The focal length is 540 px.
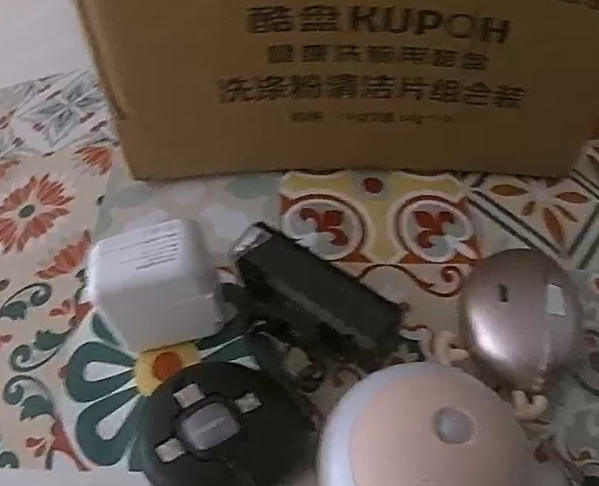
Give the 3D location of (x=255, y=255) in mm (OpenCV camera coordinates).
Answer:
(-17, 5, 205)

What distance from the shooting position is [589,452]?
17.8 cm

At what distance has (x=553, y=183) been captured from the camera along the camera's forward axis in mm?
274

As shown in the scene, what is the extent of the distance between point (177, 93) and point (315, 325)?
0.12m

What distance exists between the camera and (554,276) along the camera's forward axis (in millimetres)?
196

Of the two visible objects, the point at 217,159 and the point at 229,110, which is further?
the point at 217,159

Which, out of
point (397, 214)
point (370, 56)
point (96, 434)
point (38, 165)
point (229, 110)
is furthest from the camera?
point (38, 165)

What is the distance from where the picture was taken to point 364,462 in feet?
0.49

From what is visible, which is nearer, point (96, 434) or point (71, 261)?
point (96, 434)

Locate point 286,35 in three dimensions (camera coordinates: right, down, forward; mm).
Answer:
(-4, -85, 205)

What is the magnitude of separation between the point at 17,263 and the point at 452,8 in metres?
0.23

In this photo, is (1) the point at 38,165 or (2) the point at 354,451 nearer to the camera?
(2) the point at 354,451

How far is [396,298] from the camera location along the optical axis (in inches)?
8.82

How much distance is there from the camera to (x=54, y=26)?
426 mm

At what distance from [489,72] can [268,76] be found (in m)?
0.09

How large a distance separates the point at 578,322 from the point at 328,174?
0.14 meters

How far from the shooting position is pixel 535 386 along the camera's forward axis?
7.03 inches

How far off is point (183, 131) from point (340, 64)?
7.7 centimetres

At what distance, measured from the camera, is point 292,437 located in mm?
164

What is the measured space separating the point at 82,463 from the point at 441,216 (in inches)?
7.66

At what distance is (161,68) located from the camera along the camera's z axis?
0.697 ft

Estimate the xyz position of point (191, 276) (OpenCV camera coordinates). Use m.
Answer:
(-0.037, 0.011, 0.180)

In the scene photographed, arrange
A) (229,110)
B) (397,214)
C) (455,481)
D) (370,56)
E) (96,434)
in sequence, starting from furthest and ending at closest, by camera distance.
(397,214), (229,110), (370,56), (96,434), (455,481)
